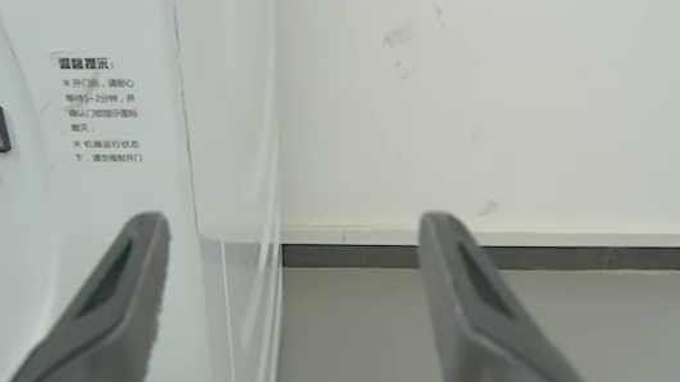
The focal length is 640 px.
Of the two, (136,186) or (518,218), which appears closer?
(136,186)

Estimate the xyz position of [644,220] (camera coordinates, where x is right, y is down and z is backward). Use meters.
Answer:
(0.441, 0.042, -0.970)

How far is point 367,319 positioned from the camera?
2.992 ft

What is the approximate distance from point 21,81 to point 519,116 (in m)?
0.746

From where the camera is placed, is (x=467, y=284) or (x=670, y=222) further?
(x=670, y=222)

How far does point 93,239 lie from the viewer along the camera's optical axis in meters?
0.291

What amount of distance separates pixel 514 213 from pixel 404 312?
0.221 meters

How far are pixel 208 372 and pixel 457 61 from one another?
632mm

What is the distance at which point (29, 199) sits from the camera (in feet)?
0.990

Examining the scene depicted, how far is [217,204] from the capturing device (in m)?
0.346

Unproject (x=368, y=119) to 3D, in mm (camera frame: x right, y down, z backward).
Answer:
(38, -101, -905)

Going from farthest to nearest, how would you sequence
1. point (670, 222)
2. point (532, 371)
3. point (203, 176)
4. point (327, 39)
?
point (670, 222) → point (327, 39) → point (203, 176) → point (532, 371)

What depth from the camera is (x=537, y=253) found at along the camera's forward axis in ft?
3.285

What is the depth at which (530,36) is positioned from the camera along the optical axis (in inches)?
33.39

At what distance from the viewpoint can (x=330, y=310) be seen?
93.2 cm

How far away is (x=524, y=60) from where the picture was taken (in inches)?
33.98

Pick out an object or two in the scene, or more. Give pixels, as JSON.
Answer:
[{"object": "dark skirting", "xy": [509, 256]}]

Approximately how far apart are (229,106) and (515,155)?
0.625m
